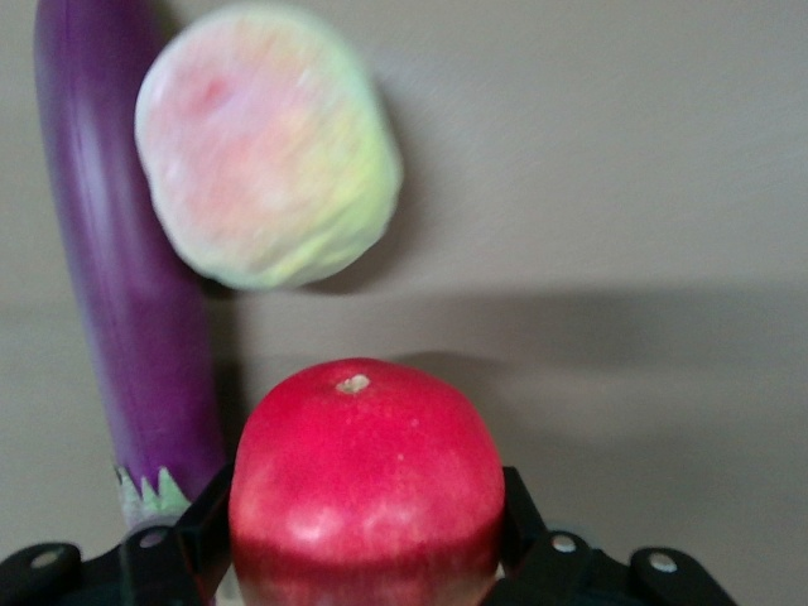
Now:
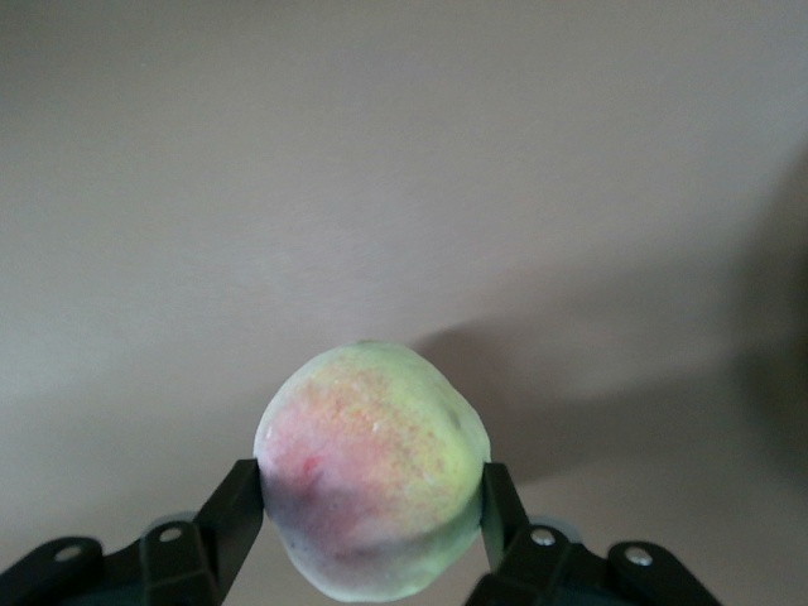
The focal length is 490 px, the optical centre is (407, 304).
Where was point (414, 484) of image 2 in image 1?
moved
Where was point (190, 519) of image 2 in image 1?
on the gripper
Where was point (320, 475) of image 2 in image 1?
moved
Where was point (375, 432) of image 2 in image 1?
moved
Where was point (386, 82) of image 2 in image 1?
out of view
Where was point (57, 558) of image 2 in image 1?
on the gripper
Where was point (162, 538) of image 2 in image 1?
on the gripper
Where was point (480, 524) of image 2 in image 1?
on the gripper
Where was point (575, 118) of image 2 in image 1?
out of view
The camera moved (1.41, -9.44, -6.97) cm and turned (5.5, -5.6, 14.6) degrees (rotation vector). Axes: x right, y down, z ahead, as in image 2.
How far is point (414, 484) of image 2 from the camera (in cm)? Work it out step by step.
Match in image 1: it moved, so can't triangulate
Estimated depth ≈ 12.9 cm
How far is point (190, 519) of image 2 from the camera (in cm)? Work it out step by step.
Match in image 1: it moves with the camera, so can't triangulate
Estimated depth ≈ 12.1 cm
